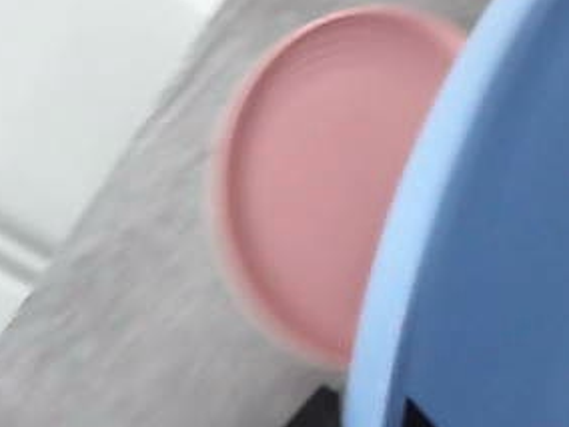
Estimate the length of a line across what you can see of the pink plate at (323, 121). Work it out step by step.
Real size ≈ 17.4 cm
Edges: (257, 317), (370, 6)
Apparent size = sqrt((370 - 257)^2 + (317 - 6)^2) = 331 px
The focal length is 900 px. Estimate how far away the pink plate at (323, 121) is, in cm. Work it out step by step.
Depth = focal length * real size / apparent size = 900 * 17.4 / 331 = 47.3 cm
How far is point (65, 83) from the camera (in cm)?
157.2
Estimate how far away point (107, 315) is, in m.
0.795
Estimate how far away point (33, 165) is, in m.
1.572
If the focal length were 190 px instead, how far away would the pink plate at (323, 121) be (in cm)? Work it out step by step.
Depth = focal length * real size / apparent size = 190 * 17.4 / 331 = 10.0 cm
